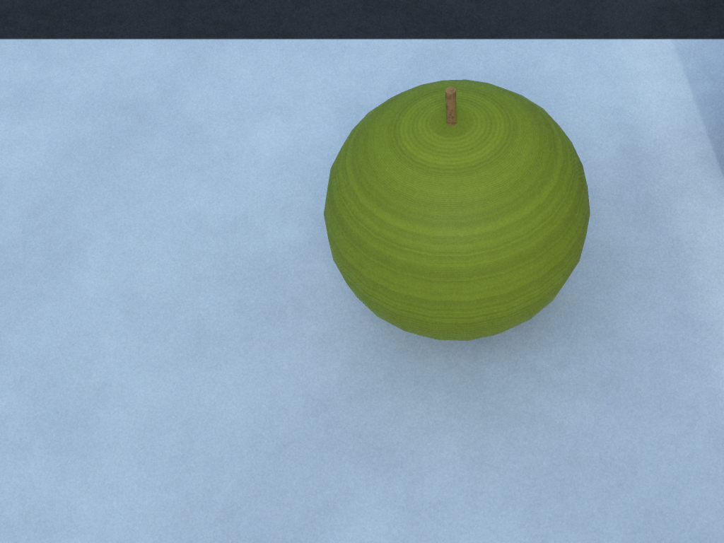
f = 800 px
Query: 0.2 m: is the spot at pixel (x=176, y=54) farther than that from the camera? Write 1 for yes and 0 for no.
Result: 1
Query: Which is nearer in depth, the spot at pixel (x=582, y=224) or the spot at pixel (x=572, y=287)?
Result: the spot at pixel (x=582, y=224)
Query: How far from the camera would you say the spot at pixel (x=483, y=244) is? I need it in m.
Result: 0.188 m
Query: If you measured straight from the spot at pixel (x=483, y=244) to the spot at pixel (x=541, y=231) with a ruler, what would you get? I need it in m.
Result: 0.015 m
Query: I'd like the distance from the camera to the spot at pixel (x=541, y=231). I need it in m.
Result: 0.192 m
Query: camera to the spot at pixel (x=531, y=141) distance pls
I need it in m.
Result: 0.195 m
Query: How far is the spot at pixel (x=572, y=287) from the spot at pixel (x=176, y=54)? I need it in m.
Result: 0.195 m
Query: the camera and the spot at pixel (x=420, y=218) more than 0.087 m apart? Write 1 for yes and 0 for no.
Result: 1
